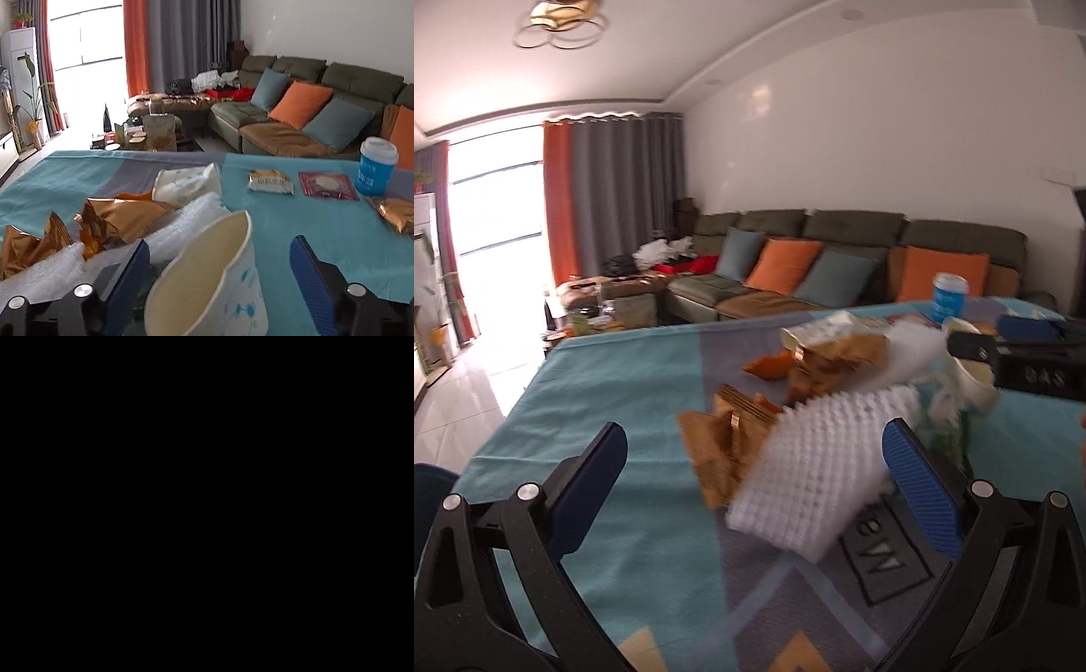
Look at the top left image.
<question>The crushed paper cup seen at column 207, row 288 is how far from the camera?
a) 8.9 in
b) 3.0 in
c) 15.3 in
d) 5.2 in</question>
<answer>d)</answer>
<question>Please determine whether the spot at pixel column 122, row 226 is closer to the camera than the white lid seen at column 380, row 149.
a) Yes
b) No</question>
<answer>a)</answer>
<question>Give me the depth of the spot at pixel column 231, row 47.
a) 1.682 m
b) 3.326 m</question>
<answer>b)</answer>
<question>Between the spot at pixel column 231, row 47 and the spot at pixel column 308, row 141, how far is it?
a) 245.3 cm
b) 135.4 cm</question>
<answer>a)</answer>
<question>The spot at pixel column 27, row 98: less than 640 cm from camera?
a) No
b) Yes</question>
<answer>b)</answer>
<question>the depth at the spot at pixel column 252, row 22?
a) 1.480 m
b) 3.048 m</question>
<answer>b)</answer>
